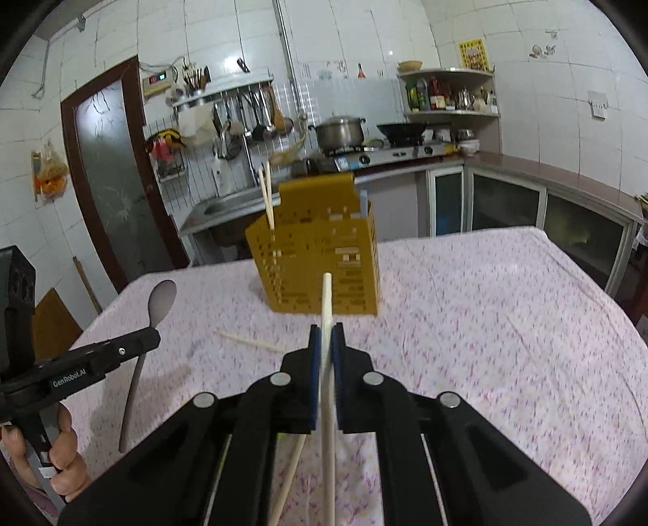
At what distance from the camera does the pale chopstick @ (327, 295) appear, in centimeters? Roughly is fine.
~14cm
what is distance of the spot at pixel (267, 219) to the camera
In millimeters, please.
~336mm
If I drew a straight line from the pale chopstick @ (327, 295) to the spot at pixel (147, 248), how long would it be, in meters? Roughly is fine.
~1.67m
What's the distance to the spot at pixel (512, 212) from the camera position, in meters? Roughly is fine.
~1.05m
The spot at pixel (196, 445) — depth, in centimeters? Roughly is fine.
~4cm
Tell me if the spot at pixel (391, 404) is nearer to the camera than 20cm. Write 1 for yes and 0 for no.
1
